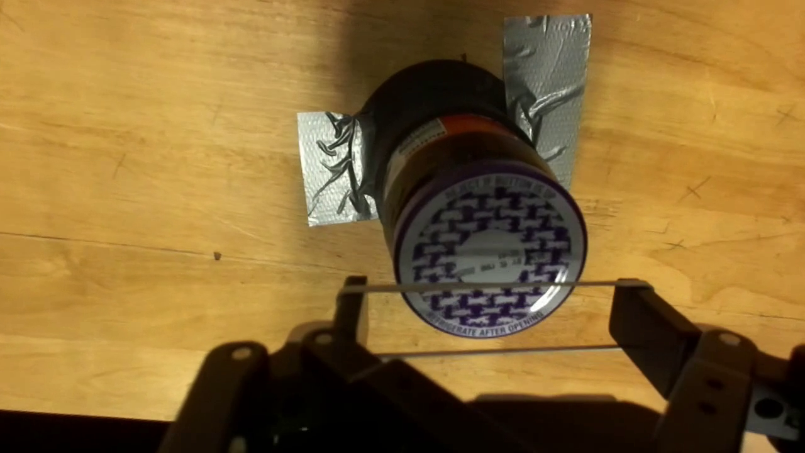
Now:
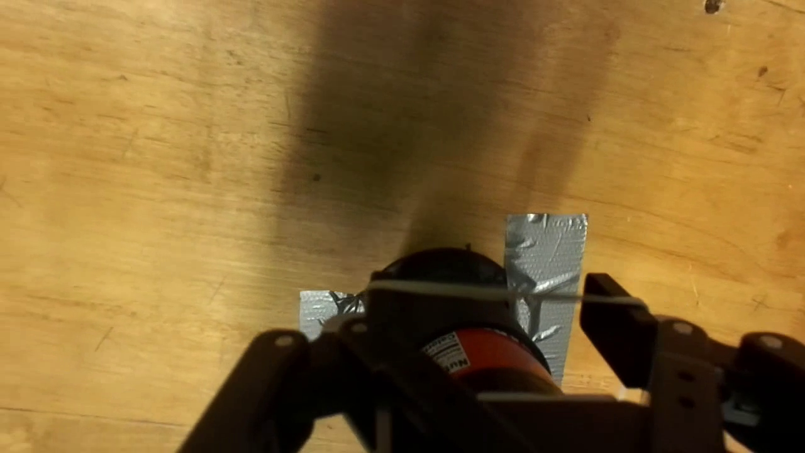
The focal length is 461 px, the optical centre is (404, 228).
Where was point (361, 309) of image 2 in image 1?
[358, 129]
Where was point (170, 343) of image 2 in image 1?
[179, 170]
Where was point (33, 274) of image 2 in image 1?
[44, 100]
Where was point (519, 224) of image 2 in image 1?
[517, 29]
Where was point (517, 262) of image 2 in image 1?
[516, 73]
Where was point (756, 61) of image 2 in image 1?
out of view
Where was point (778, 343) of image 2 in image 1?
on the gripper
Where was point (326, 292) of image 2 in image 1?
[322, 113]
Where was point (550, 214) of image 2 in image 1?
[550, 16]
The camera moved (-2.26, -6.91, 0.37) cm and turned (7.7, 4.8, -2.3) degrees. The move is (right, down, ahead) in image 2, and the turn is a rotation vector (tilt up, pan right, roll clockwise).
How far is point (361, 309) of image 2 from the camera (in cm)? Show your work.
In image 1: (358, 129)
Lens distortion: small
With the camera's turn undone = (358, 129) rotated by (-7.7, -4.8, 2.3) degrees = (323, 189)
Disparity in y = 189 − 309 = -120 px
Pixels from centre = 189 − 228 = -39 px
Depth = (focal length × move down − pixels from centre × move ahead) ÷ disparity = (461 × (-6.91) − (-39) × 0.37) ÷ (-120) = (-3185.51 − (-14.43)) ÷ (-120) = -3171.08 ÷ (-120) = 26.4 cm
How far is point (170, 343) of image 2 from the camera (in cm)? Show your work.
In image 1: (179, 170)
Lens distortion: small
With the camera's turn undone = (179, 170) rotated by (-7.7, -4.8, 2.3) degrees = (133, 221)
Disparity in y = 221 − 343 = -122 px
Pixels from centre = 221 − 228 = -7 px
Depth = (focal length × move down − pixels from centre × move ahead) ÷ disparity = (461 × (-6.91) − (-7) × 0.37) ÷ (-122) = (-3185.51 − (-2.59)) ÷ (-122) = -3182.92 ÷ (-122) = 26.1 cm
